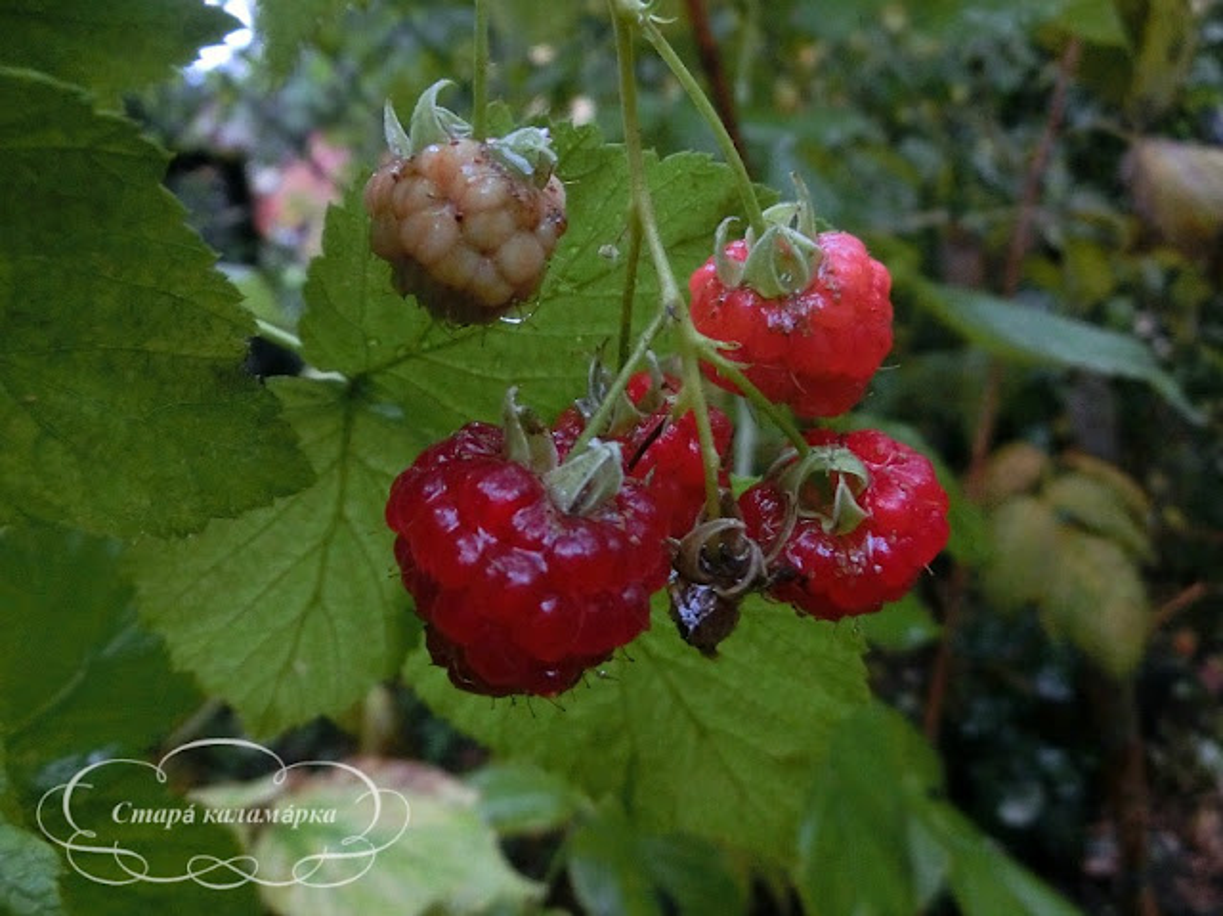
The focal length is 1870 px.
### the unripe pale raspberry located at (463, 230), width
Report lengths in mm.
~15 millimeters.

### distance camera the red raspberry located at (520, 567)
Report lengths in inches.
~5.5 inches.

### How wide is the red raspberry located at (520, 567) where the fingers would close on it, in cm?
~2.1 centimeters.

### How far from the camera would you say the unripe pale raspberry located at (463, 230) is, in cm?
~14.2 centimeters.

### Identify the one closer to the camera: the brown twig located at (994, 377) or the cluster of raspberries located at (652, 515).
The cluster of raspberries.

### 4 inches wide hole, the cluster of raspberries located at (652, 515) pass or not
Yes.

